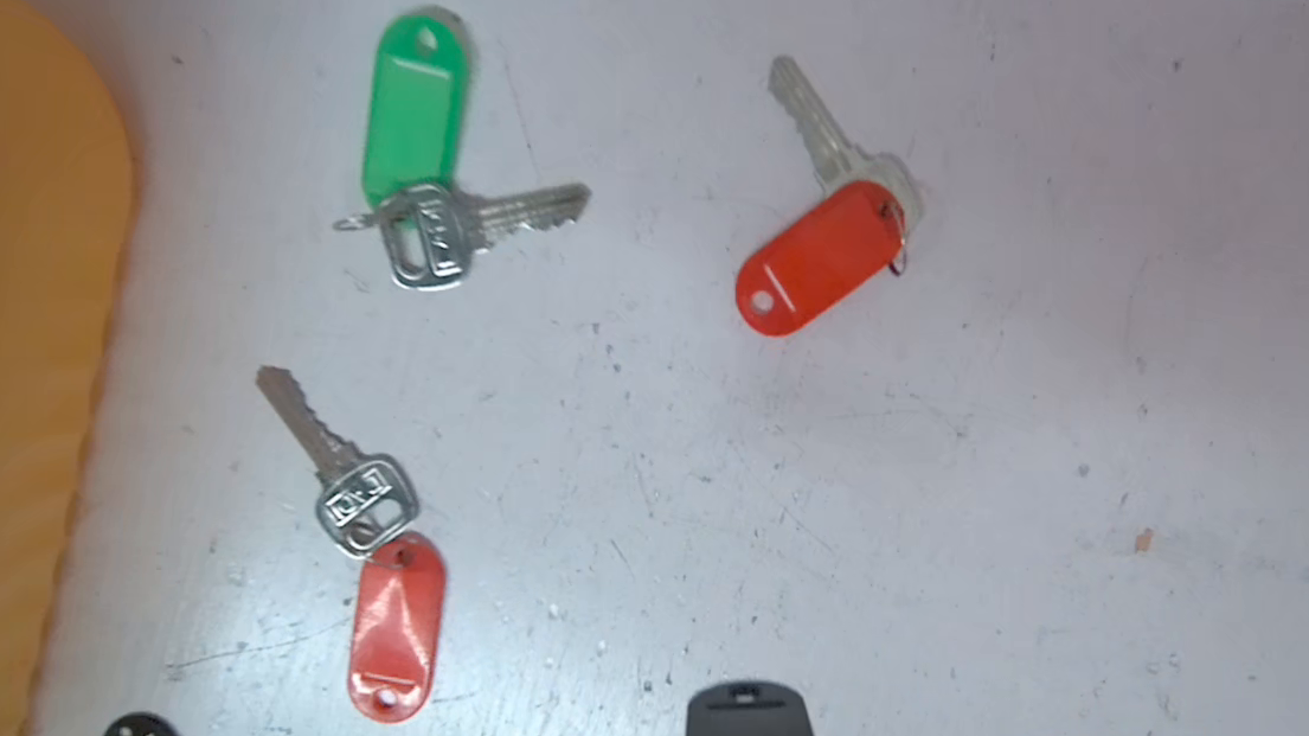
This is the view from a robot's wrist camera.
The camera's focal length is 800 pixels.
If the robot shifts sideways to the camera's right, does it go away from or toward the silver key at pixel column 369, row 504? Away from.
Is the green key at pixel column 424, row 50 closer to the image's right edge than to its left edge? No.
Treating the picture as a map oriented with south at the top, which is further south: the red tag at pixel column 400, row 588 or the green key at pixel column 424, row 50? The green key.
